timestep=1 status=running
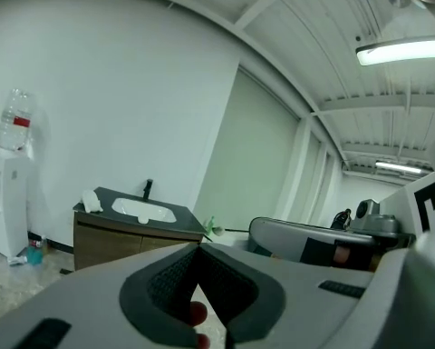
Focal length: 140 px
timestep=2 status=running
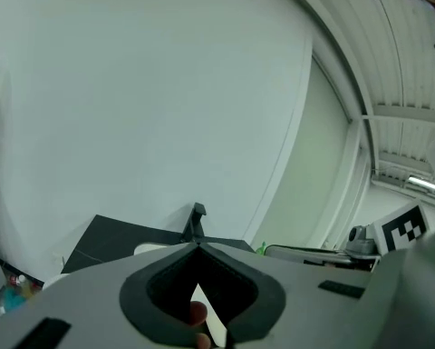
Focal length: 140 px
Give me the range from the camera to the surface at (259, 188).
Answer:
~72.1 centimeters
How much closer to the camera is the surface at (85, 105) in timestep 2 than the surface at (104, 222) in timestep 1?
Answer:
20.6 centimeters
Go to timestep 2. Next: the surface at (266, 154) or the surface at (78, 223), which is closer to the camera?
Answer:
The surface at (78, 223)
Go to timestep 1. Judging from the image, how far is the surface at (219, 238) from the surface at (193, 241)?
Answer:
~77.6 centimeters
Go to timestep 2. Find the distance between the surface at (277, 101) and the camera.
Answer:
~64.8 centimeters
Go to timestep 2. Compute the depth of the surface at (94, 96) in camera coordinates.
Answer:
~30.7 centimeters
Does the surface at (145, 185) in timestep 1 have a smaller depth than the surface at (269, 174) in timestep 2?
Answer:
No
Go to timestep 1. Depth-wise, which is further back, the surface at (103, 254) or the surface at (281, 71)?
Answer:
The surface at (281, 71)
